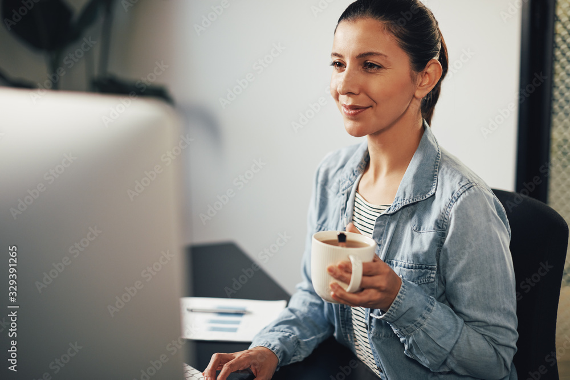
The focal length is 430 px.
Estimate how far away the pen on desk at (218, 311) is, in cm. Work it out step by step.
Edges: (186, 309), (250, 312)
Real size ~ 17.1 cm
Apparent size = sqrt((250 - 186)**2 + (312 - 309)**2) = 64 px
Distance = focal length * real size / apparent size = 430 * 17.1 / 64 = 114.9 cm
